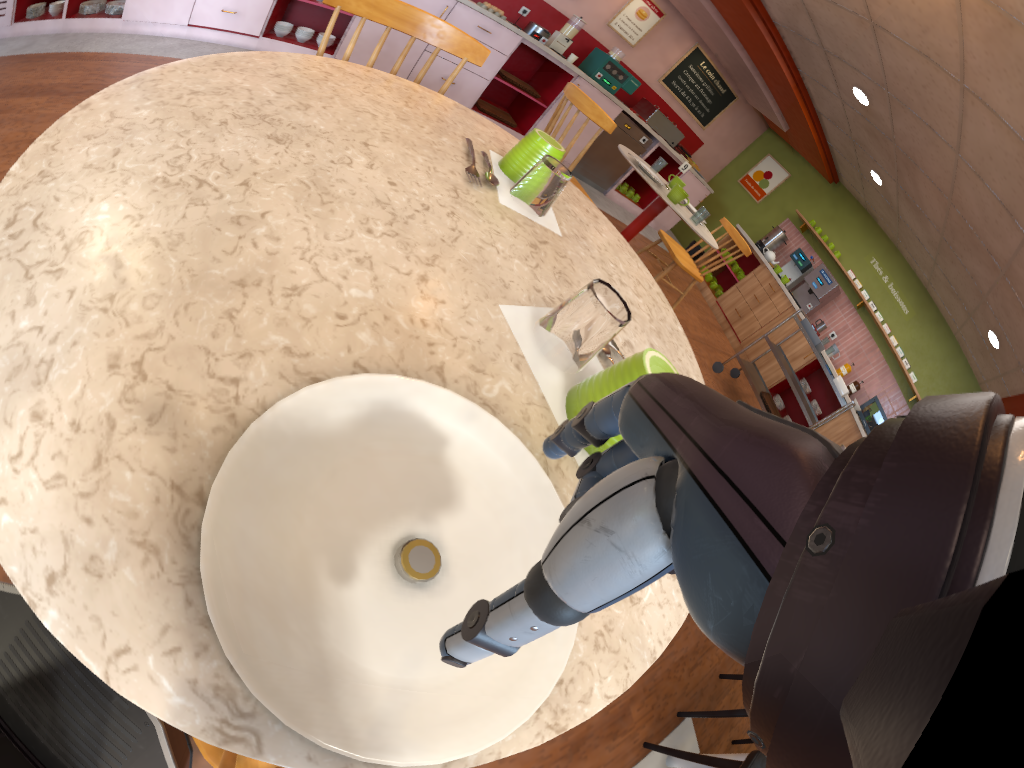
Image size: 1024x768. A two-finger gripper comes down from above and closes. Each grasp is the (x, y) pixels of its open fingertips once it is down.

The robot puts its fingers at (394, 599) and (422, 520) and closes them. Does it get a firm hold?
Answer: Yes

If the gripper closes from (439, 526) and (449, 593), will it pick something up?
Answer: No

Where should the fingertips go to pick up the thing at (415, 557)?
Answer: [[399, 523], [430, 600]]

